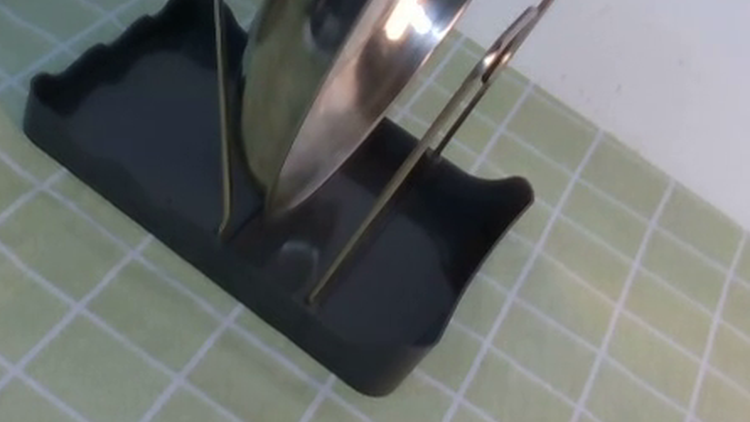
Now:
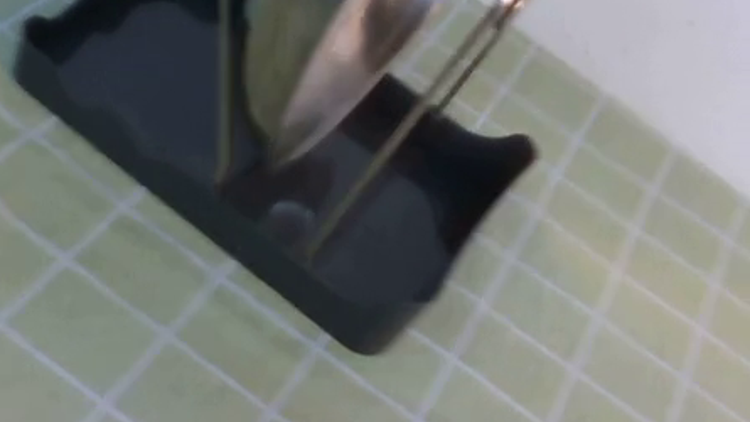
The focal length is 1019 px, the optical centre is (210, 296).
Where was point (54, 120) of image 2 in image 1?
[64, 172]
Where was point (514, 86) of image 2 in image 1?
[511, 127]
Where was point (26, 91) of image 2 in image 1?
[35, 145]
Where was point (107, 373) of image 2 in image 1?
[122, 419]
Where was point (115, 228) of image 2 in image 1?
[125, 276]
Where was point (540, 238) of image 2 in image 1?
[540, 276]
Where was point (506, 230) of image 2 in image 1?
[507, 268]
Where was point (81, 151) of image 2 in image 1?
[92, 201]
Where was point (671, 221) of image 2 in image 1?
[668, 256]
